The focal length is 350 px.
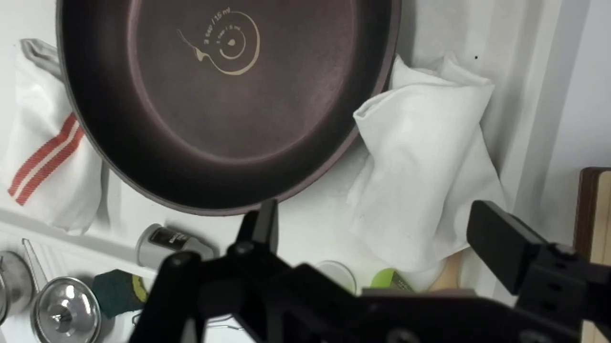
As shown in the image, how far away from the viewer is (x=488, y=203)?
14.5 cm

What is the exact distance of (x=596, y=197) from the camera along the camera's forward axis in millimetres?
229

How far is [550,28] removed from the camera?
0.233 meters

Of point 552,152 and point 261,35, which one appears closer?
point 552,152

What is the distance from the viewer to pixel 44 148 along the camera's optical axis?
36.5 cm

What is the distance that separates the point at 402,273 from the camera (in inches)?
12.25

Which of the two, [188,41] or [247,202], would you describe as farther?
[188,41]

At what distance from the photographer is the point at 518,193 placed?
268 millimetres

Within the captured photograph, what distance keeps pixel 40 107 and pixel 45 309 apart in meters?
0.256

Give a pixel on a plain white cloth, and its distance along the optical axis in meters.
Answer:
(419, 166), 0.239 meters

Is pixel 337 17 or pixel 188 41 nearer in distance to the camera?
pixel 337 17

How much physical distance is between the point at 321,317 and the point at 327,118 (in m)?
0.245

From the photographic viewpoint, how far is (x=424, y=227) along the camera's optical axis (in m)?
0.251

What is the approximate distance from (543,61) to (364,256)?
20.6 centimetres

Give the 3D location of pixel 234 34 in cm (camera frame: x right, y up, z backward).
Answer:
(-6.7, 13.0, -33.0)

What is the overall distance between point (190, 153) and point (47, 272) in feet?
0.958

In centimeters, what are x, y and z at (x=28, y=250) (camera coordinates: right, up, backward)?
(-37.3, -10.6, -47.2)

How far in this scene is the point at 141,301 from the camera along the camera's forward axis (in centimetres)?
40.6
